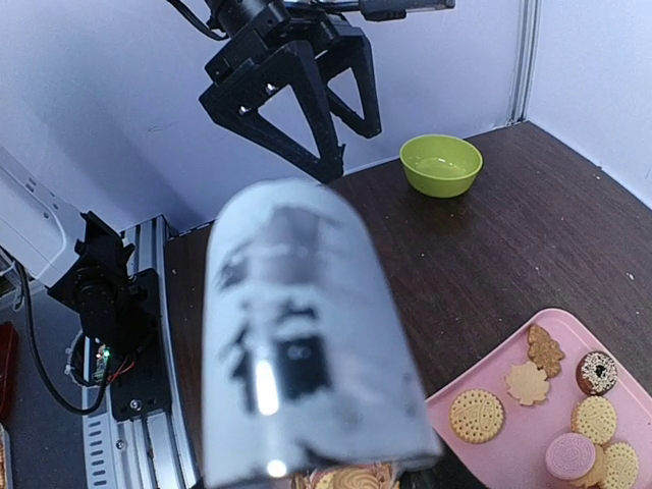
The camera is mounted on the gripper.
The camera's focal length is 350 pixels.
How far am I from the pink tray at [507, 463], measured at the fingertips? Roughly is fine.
9 inches

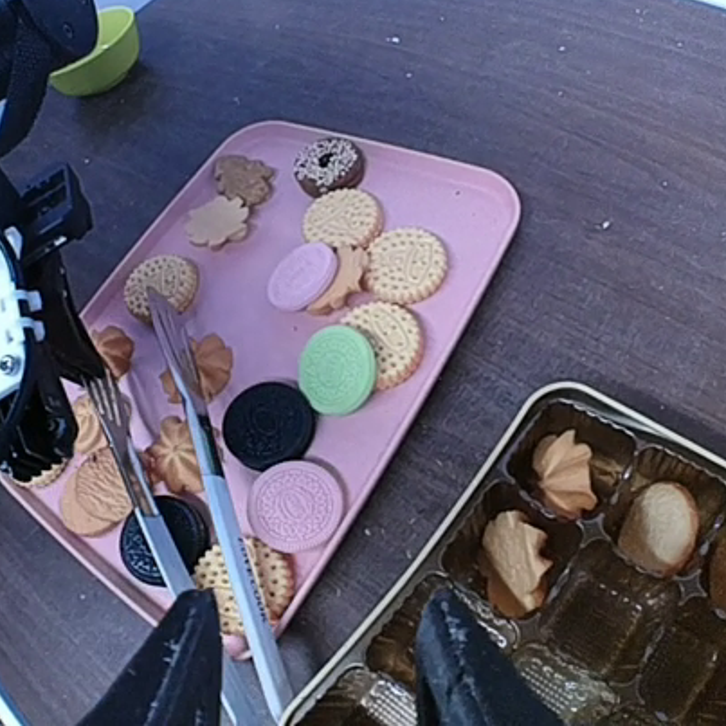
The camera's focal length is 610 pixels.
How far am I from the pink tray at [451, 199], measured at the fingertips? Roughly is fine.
12 inches

